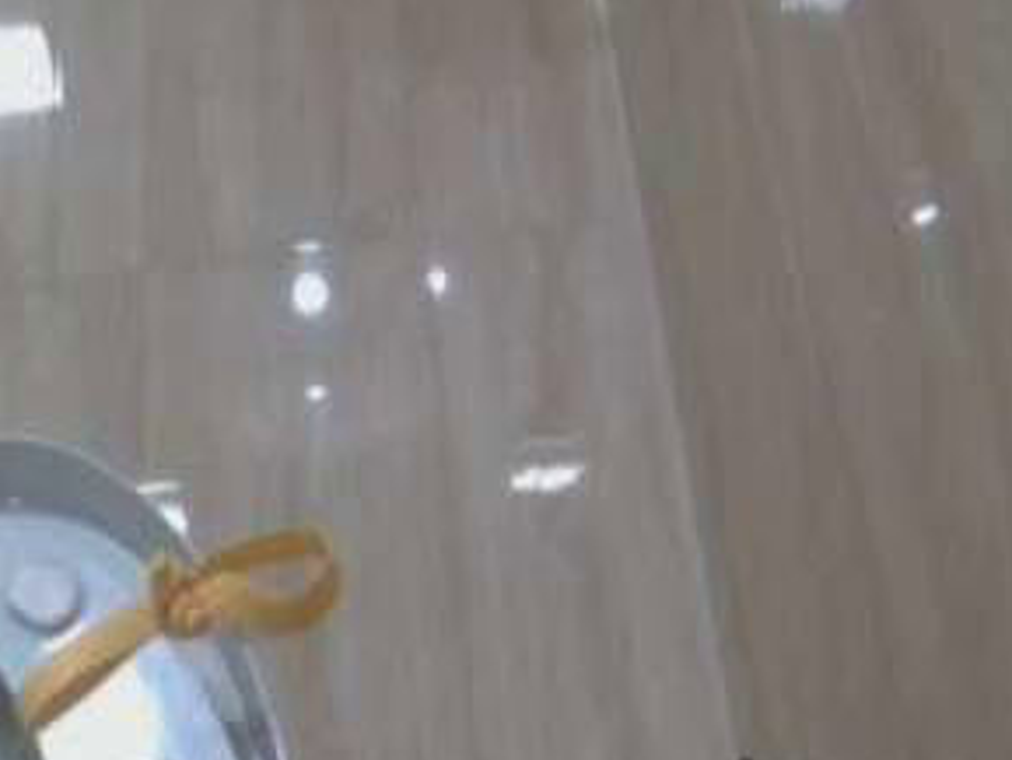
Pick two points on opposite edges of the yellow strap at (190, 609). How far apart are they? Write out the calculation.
Actual size ≈ 14.3 cm
Endpoints: (40, 667), (331, 556)
Size in pixels = √((331 − 40)² + (667 − 556)²) = 311 px
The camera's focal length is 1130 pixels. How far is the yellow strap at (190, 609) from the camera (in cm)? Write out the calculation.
Distance from the camera = focal length × actual size / size in pixels = 1130 × 14.3 / 311 = 52.0 cm
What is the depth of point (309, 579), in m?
0.496
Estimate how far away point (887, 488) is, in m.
0.537
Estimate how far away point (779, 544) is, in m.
0.677
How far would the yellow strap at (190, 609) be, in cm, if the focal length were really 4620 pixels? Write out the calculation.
Distance from the camera = focal length × actual size / size in pixels = 4620 × 14.3 / 311 = 212.4 cm
